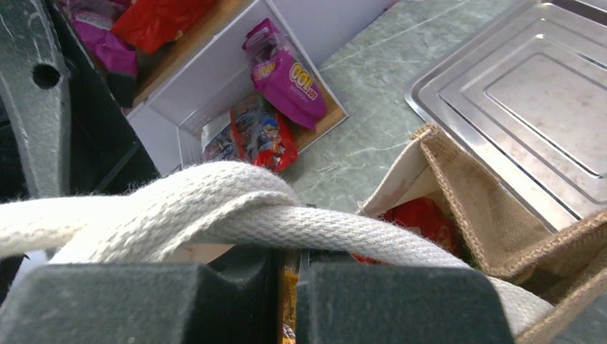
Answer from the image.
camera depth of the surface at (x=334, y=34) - 621 mm
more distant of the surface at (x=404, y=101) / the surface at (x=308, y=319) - The surface at (x=404, y=101)
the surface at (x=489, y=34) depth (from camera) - 465 mm
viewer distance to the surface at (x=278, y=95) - 473 mm
